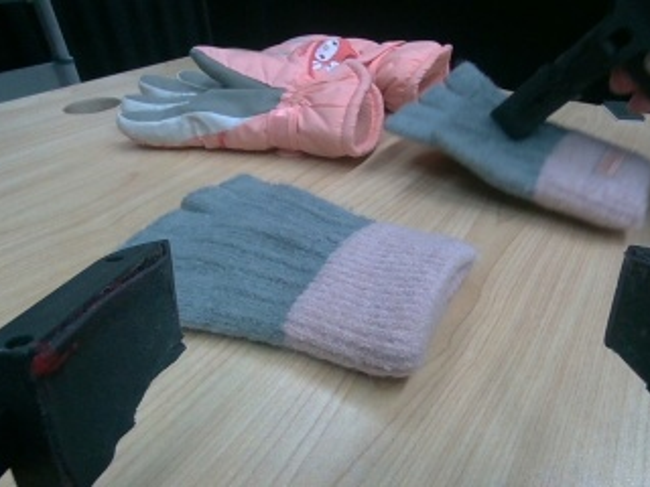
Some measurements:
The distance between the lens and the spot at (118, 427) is 7 centimeters.
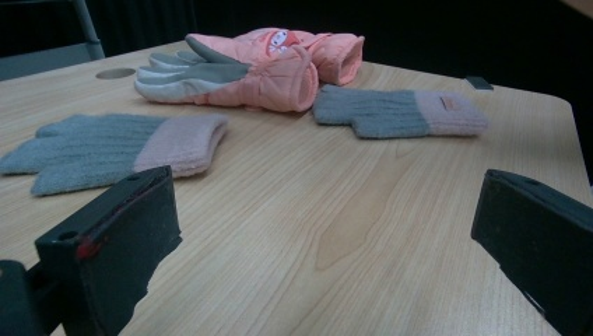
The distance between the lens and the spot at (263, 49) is 38 centimeters.
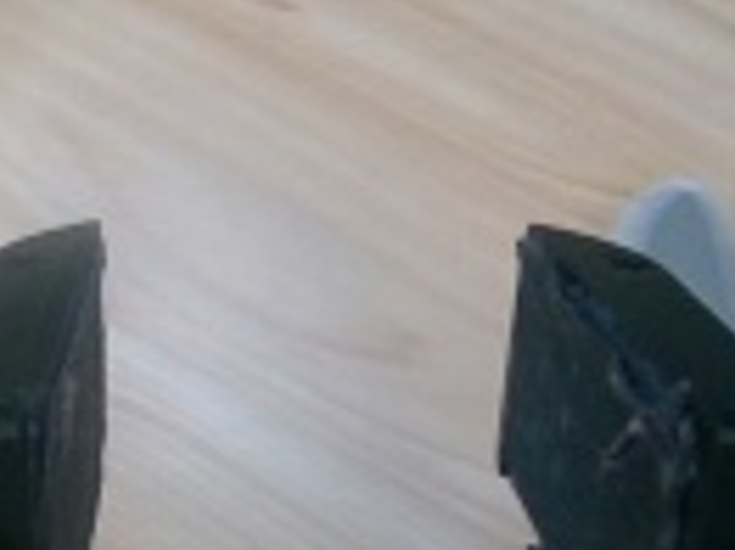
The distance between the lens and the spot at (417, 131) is 27 centimeters.
